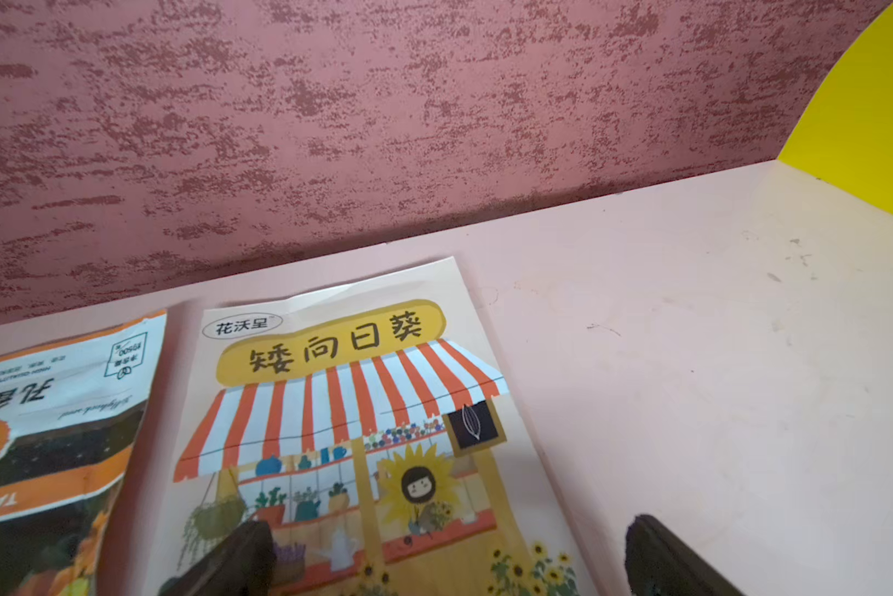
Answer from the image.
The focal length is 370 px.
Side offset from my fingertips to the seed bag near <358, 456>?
That's 2.9 centimeters to the left.
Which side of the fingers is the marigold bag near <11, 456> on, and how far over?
Around 14.0 centimeters to the left.
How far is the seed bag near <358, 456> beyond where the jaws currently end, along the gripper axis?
Looks like 2.6 centimeters.
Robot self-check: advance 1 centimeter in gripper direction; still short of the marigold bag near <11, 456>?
yes
